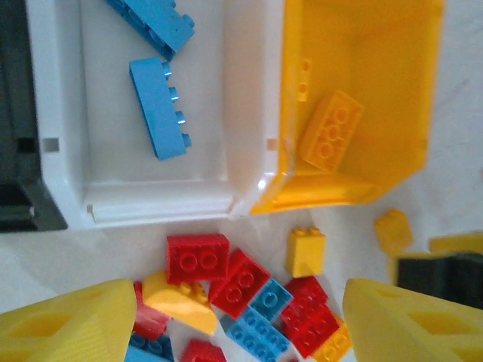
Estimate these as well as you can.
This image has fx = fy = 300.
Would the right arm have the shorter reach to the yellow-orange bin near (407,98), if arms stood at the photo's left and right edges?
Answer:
Yes
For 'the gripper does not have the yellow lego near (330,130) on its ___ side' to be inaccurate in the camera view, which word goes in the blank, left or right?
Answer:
Right
